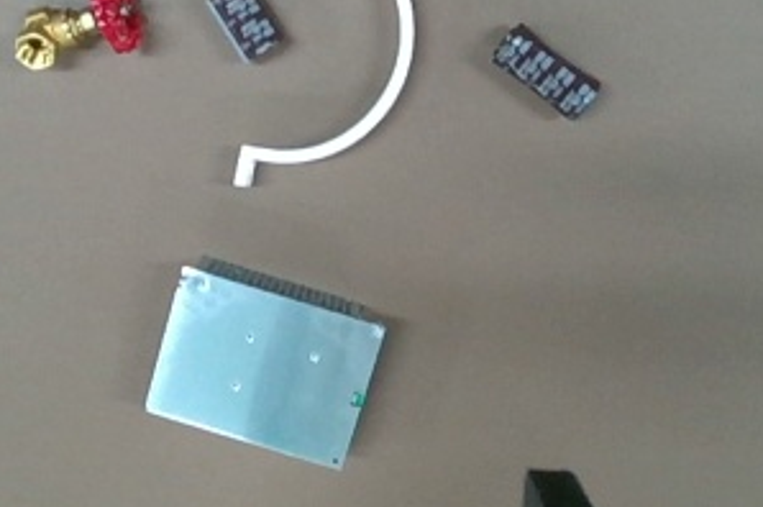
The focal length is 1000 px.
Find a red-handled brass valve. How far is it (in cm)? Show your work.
Location: (55, 29)
Endpoints: (21, 31), (139, 7)
Size in the image = sqrt((139 - 21)^2 + (31 - 7)^2) = 120 px
Real size: about 7.5 cm
Depth = focal length * real size / size in the image = 1000 * 7.5 / 120 = 62.5 cm
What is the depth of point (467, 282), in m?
0.636
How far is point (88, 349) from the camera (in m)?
0.662
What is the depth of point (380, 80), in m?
0.624
